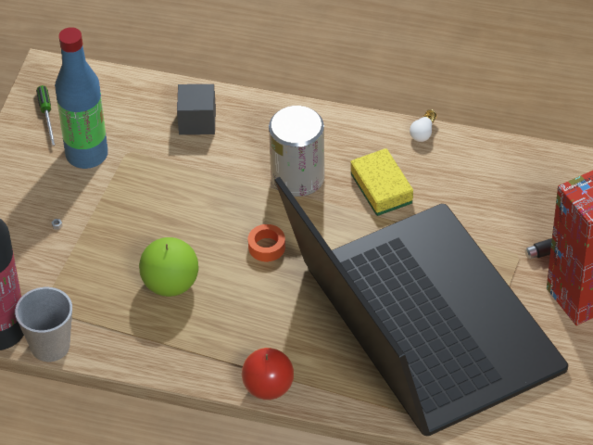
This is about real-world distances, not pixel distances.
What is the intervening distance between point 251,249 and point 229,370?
0.619ft

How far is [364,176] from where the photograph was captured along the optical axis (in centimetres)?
293.9

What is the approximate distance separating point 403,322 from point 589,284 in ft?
0.802

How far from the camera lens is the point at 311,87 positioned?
4.236 metres

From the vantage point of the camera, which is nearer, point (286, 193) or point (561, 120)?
point (286, 193)

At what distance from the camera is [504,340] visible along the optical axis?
2775mm

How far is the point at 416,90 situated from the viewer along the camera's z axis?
422.6 centimetres

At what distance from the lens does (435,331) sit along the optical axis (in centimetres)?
278.7

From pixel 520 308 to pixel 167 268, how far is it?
461 mm

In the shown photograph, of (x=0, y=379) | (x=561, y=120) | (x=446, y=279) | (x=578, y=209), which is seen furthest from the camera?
(x=561, y=120)

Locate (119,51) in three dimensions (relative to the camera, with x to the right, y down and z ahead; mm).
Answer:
(-354, -341, 4310)

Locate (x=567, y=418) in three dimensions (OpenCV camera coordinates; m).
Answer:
(0.340, 0.246, 2.713)

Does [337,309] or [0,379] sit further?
[0,379]

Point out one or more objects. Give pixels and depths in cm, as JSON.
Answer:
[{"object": "can", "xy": [297, 149], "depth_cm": 287.5}, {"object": "laptop", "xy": [430, 314], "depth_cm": 280.4}]

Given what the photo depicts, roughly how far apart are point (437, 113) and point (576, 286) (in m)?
1.464

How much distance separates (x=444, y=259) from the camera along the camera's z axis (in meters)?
2.863

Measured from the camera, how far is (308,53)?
14.095 feet

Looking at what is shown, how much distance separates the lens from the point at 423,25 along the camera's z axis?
434.0 centimetres
